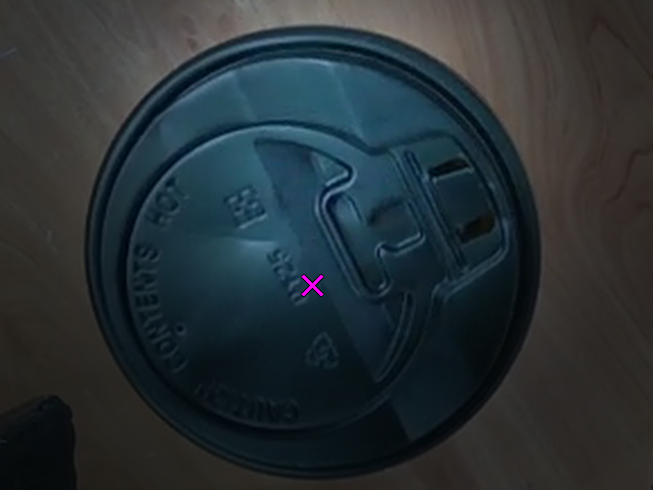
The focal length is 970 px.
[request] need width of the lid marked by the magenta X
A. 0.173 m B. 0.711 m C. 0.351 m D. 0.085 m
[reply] D. 0.085 m
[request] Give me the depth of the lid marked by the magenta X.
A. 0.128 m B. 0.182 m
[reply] B. 0.182 m
